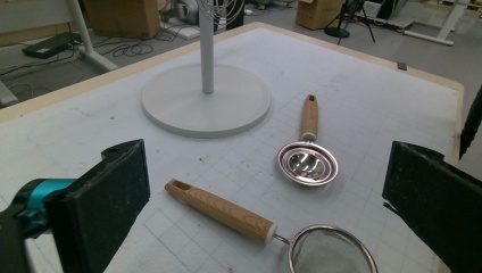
<question>Edge to edge, how wide is the handle located at column 234, row 216?</question>
<answer>I'd say 0.8in.</answer>
